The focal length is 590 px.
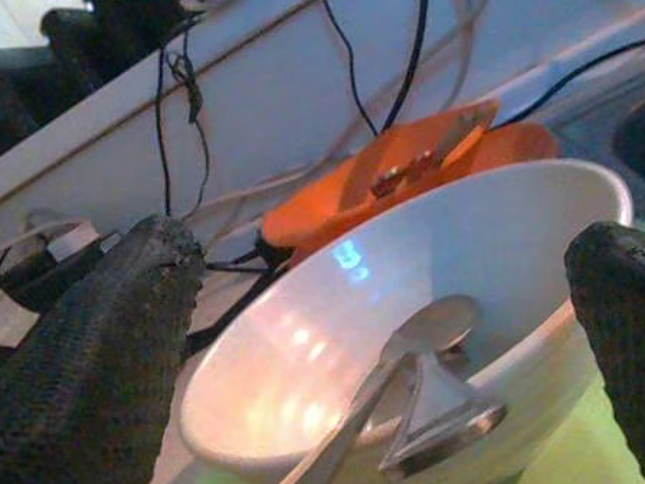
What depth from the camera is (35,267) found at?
579mm

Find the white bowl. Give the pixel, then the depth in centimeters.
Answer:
(448, 270), 24.8 centimeters

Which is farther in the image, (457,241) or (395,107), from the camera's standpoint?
(395,107)

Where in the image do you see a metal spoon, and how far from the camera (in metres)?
(367, 405), 0.122 metres

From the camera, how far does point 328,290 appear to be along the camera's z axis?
268 mm

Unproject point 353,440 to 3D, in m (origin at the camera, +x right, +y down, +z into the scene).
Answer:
(0.006, 0.040, 0.119)

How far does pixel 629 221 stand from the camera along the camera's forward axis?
5.42 inches

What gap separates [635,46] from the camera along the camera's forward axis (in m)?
0.492

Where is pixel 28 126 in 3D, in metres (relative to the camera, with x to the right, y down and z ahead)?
(-0.326, -0.129, 0.647)

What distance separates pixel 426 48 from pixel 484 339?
36.5 centimetres

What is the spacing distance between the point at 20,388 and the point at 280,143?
0.517 metres

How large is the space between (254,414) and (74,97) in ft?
1.816

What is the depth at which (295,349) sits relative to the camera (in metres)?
0.250

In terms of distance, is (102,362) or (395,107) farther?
(395,107)

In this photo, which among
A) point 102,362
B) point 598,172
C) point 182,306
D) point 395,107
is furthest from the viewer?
point 395,107

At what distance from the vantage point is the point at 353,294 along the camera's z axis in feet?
0.870

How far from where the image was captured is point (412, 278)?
10.18 inches

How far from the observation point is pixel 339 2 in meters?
0.506

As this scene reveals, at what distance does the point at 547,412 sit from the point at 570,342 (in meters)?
0.029
